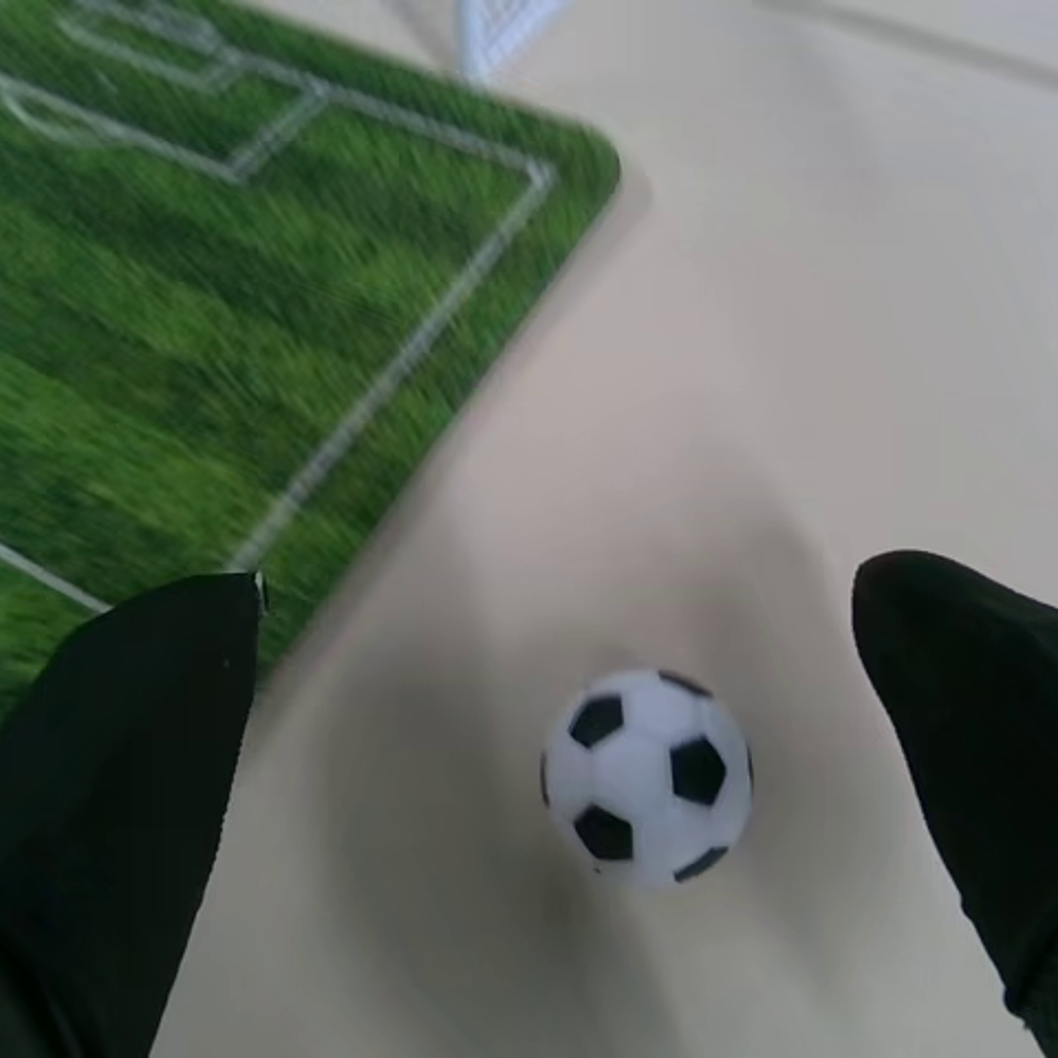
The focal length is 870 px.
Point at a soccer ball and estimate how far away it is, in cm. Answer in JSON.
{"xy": [649, 776], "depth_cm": 9.6}
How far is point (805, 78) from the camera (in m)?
0.182
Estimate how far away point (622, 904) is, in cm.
10.0
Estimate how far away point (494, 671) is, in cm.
11.4
